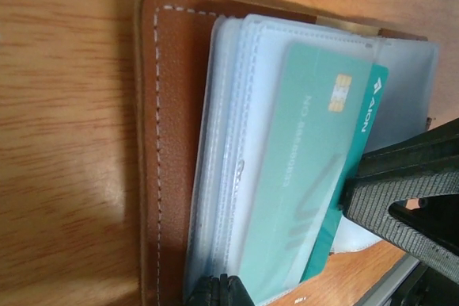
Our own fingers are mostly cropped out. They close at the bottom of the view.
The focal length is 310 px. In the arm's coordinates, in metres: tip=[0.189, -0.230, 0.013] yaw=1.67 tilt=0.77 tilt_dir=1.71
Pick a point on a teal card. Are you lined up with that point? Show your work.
Teal card: at (324, 84)
Spot straight below the gripper: (202, 280)
Offset right in the picture ≈ 0.033 m
Offset up in the picture ≈ 0.060 m
Picture right, in the arm's axes = (cos(yaw), sin(yaw)) = (cos(1.67), sin(1.67)) = (-0.099, 0.995)
Picture up, in the arm's axes = (-sin(yaw), cos(yaw)) = (-0.995, -0.099)
Move = offset right × picture right + offset up × picture up = 0.033 × (-0.099, 0.995) + 0.060 × (-0.995, -0.099) = (-0.063, 0.027) m
New position = tip + move = (0.189, -0.230) + (-0.063, 0.027) = (0.126, -0.203) m
Length of the move = √((-0.063)² + 0.027²) = 0.069 m
Lined up (within 0.02 m)? 0.069 ≥ 0.02, so no
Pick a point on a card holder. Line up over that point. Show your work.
Card holder: at (174, 24)
Spot straight below the gripper: (202, 280)
Offset right in the picture ≈ -0.008 m
Offset up in the picture ≈ 0.073 m
Picture right, in the arm's axes = (cos(yaw), sin(yaw)) = (cos(1.67), sin(1.67)) = (-0.099, 0.995)
Picture up, in the arm's axes = (-sin(yaw), cos(yaw)) = (-0.995, -0.099)
Move = offset right × picture right + offset up × picture up = -0.008 × (-0.099, 0.995) + 0.073 × (-0.995, -0.099) = (-0.072, -0.015) m
New position = tip + move = (0.189, -0.230) + (-0.072, -0.015) = (0.117, -0.245) m
Length of the move = √((-0.072)² + (-0.015)²) = 0.074 m
Lined up before the move (within 0.02 m)? 0.074 ≥ 0.02, so no
